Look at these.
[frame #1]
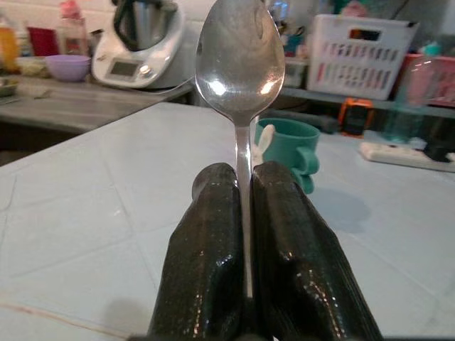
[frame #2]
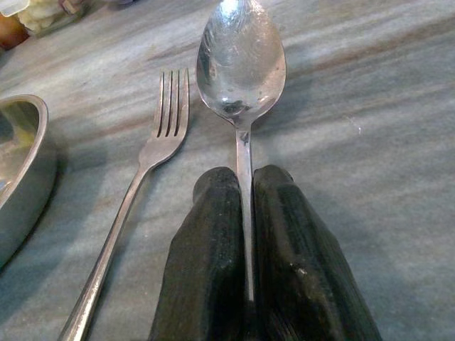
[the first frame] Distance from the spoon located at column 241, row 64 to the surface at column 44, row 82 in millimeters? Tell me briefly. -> Somewhere around 1049 millimeters.
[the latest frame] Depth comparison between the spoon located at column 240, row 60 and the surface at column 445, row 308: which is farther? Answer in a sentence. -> The spoon located at column 240, row 60 is farther.
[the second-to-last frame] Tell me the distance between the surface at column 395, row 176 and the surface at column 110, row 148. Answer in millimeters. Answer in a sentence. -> It comes to 488 millimeters.
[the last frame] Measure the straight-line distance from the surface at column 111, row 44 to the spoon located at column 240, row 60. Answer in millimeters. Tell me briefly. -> Just about 164 millimeters.
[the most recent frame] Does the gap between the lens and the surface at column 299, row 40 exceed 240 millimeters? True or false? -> False
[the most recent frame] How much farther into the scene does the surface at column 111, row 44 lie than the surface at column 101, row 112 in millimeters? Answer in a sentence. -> It's 68 millimeters farther away.
